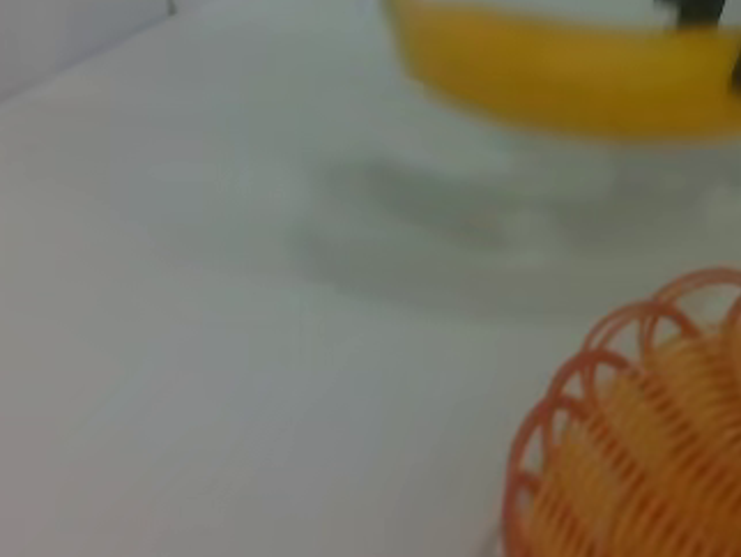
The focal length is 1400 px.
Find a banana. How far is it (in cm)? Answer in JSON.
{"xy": [535, 72], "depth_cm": 41.3}
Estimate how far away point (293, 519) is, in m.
0.37
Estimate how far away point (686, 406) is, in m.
0.38
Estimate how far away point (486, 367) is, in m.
0.43
